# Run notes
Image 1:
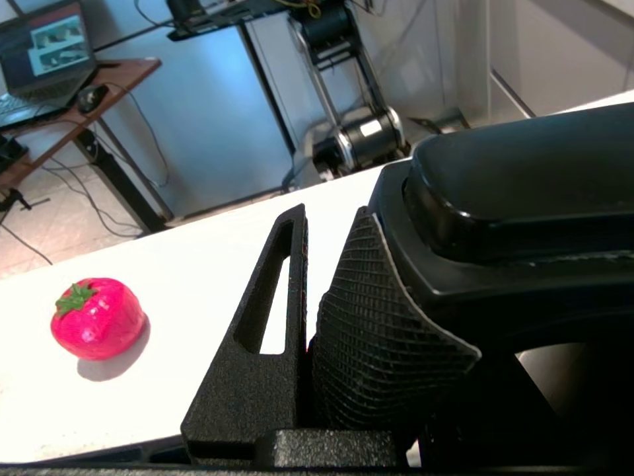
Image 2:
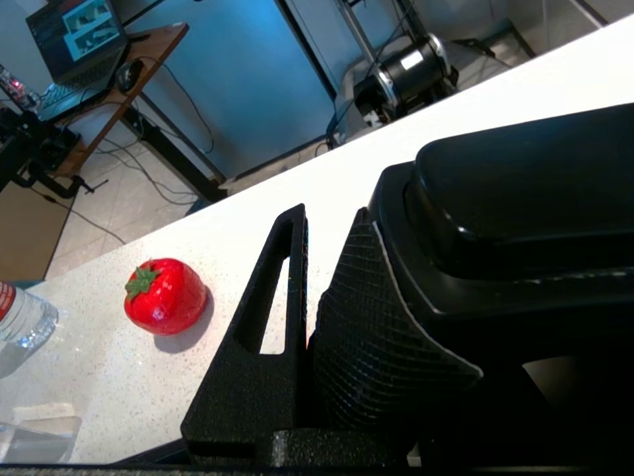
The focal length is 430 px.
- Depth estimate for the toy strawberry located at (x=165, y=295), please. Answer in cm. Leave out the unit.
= 40.0
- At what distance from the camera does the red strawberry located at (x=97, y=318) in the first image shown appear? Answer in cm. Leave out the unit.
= 37.4
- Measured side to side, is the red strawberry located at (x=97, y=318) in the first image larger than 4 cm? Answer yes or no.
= Yes
